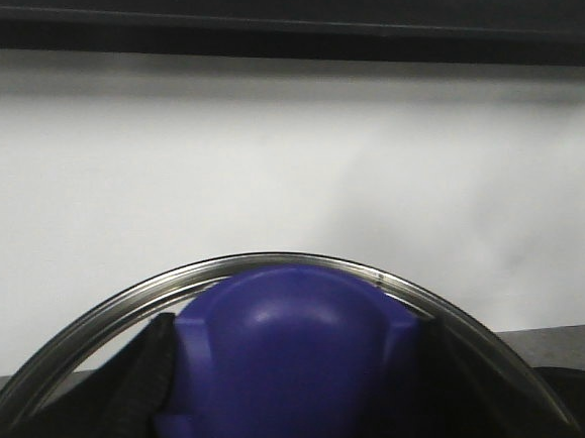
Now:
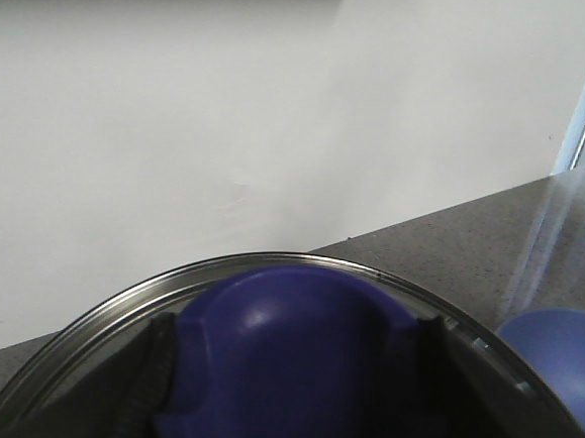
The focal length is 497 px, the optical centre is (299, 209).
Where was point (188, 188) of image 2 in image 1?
[479, 258]
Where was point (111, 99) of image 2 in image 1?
[447, 184]
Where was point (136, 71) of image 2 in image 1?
[471, 166]
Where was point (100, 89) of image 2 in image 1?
[442, 177]
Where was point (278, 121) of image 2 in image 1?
[568, 214]
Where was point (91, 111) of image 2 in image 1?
[431, 192]
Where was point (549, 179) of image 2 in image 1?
out of view
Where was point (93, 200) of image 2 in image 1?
[410, 256]
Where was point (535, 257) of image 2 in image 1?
out of view
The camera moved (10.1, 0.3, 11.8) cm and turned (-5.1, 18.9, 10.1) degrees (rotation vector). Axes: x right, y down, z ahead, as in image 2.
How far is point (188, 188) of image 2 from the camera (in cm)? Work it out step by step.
In image 1: (479, 258)
Lens distortion: small
With the camera's turn undone = (479, 258) rotated by (5.1, -18.9, -10.1) degrees = (310, 196)
Parallax in x = 310 - 188 = 122 px
Pixels from centre = 310 - 299 = 11 px
Depth = (focal length * move right - pixels from centre * move ahead) / parallax = (497 * 10.1 - 11 * 11.8) / 122 = (5019.7 - 129.8) / 122 = 4889.9 / 122 = 40.1 cm
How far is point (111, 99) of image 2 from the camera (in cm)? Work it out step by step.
In image 1: (447, 184)
Lens distortion: small
With the camera's turn undone = (447, 184) rotated by (5.1, -18.9, -10.1) degrees = (270, 130)
Parallax in x = 270 - 111 = 159 px
Pixels from centre = 270 - 299 = -29 px
Depth = (focal length * move right - pixels from centre * move ahead) / parallax = (497 * 10.1 - (-29) * 11.8) / 159 = (5019.7 - (-342.2)) / 159 = 5361.9 / 159 = 33.7 cm
